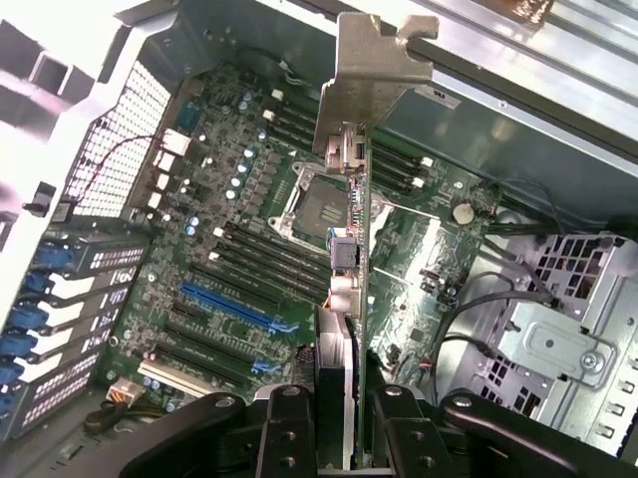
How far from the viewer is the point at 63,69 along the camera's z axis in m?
0.338

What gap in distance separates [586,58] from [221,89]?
0.371 m

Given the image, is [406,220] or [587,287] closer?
[587,287]

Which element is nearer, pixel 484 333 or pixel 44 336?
pixel 44 336

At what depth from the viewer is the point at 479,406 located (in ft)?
0.324

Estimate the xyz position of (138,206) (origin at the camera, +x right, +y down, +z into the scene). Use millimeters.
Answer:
(-159, -33, 346)

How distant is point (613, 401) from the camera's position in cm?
29.9

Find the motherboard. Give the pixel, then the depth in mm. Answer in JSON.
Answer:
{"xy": [228, 249], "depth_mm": 362}

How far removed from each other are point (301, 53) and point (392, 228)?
172mm

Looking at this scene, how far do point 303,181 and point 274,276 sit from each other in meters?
0.092

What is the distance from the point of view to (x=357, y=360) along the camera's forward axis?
0.405ft

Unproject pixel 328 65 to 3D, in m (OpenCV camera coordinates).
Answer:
(0.007, -0.127, 0.278)

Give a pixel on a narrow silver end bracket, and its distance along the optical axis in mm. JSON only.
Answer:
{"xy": [373, 70], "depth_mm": 99}

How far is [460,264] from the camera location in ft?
1.219

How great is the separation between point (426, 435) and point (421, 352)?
0.307 m

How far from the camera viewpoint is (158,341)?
36.8cm

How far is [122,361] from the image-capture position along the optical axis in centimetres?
36.8

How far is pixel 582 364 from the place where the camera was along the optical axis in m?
0.297

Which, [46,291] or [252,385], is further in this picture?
[252,385]
